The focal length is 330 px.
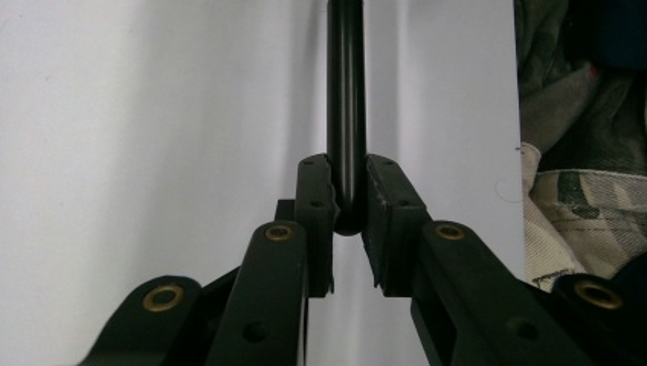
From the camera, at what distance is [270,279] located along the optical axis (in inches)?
2.34

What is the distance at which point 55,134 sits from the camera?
0.144 meters

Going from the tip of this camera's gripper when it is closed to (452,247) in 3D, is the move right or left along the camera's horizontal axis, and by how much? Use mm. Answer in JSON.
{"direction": "right", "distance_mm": 17}

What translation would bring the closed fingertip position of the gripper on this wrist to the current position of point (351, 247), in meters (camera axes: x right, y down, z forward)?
(0.002, 0.025, 0.027)

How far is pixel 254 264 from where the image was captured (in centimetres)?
6.3

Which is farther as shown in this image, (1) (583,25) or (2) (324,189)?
(1) (583,25)

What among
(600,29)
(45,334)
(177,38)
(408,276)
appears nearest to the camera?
(408,276)

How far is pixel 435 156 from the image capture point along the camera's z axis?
0.492 ft

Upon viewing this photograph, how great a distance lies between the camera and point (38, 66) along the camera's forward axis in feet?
0.496

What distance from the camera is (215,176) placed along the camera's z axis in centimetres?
14.3

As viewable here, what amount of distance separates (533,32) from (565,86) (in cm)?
5.1

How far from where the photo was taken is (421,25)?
0.166m

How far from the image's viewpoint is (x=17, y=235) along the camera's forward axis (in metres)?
0.133

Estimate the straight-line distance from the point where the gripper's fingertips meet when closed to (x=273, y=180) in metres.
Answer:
0.045

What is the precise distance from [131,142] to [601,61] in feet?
0.900

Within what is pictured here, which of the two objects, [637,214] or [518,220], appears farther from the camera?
[637,214]

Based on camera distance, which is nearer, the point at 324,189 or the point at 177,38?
the point at 324,189

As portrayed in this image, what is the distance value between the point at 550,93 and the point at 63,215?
10.85 inches

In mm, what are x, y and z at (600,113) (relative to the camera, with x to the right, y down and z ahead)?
(171, -43, 203)

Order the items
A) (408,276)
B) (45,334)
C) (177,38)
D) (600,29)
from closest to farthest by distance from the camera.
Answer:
1. (408,276)
2. (45,334)
3. (177,38)
4. (600,29)

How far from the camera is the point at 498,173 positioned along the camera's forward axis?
150mm

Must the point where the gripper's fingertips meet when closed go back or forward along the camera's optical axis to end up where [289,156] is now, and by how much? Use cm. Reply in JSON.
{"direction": "forward", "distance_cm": 3.5}

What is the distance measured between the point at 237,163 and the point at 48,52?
0.345ft

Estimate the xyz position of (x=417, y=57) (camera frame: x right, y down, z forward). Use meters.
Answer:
(0.046, -0.062, 0.162)

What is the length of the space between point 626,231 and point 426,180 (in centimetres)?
12.5

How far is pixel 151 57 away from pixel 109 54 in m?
0.020

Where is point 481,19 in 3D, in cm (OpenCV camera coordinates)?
(8.1, -8.5, 16.9)
